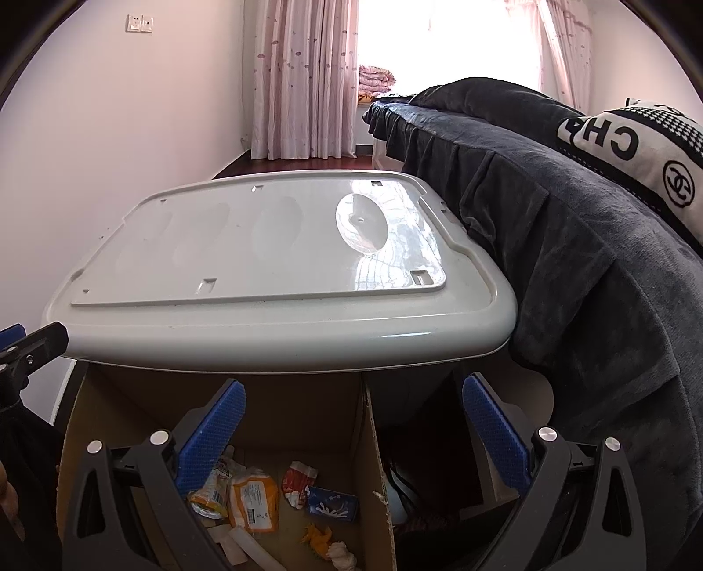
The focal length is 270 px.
**Question:** Quick one: the orange packet @ [255, 499] or the spot at [262, 193], which is farther out from the camera?
**Answer:** the spot at [262, 193]

**Question:** camera-to-blue packet @ [332, 503] minus camera-to-spot at [372, 276]?
**Answer:** The blue packet @ [332, 503] is farther by 2.7 inches.

**Question:** Please tell me the depth of the spot at [222, 108] as seen from the camera.
**Answer:** Around 47.6 inches.

